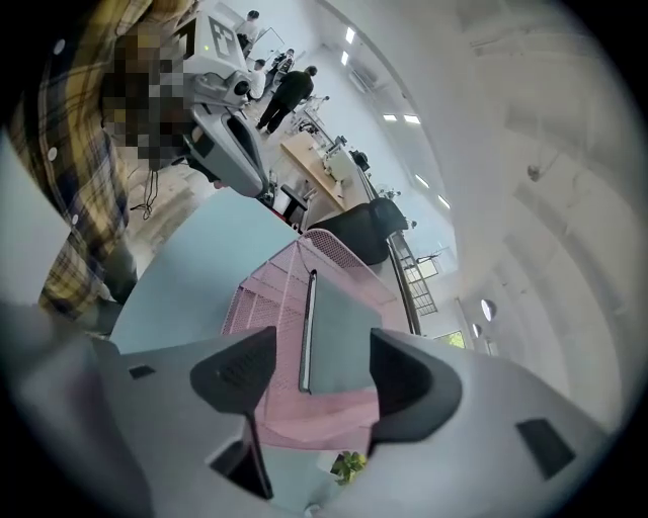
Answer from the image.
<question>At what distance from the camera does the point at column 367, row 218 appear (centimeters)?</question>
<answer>about 89 cm</answer>
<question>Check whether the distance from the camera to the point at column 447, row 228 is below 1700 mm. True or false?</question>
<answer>false</answer>
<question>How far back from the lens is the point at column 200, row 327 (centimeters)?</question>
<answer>about 24 cm</answer>
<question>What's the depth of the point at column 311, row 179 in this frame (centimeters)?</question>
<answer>about 112 cm</answer>
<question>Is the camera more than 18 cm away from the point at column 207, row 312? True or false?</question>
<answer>true</answer>
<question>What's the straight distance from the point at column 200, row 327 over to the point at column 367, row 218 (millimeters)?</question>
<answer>about 901 mm</answer>
